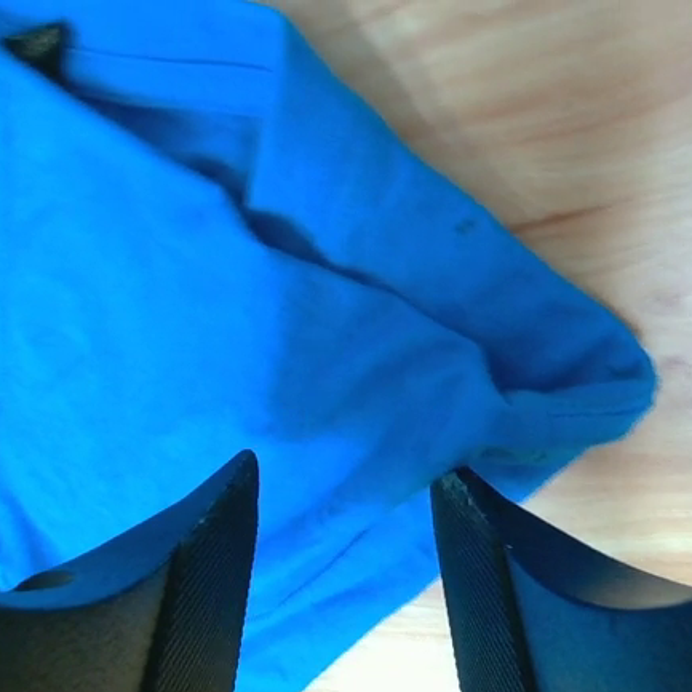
Where does the blue cloth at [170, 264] sit, left or right, with respect to the gripper?
Answer:
To center on the blue cloth, the arm must translate left.
How far forward of the tool tip is the blue cloth, along the tool axis?
Answer:
Along the tool axis, the blue cloth sits beyond the tool tip by 1.6 inches.
